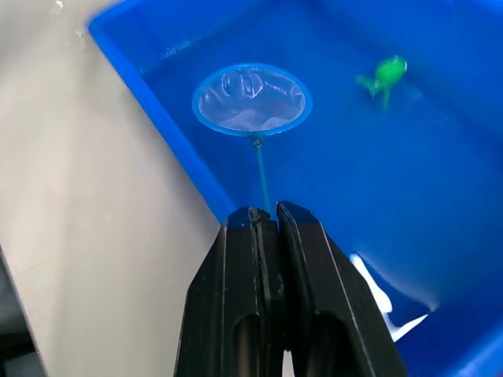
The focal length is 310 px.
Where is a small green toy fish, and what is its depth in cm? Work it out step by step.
Location: (391, 68)
Opposite edges: (370, 94), (405, 60)
Apparent span = √((405 − 370)² + (94 − 60)²) = 49 px
True span ≈ 3.3 cm
Depth = focal length × true span ÷ apparent span = 310 × 3.3 ÷ 49 = 20.9 cm
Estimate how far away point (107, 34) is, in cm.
23.3
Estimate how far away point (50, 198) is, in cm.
26.6
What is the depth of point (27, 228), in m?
0.254
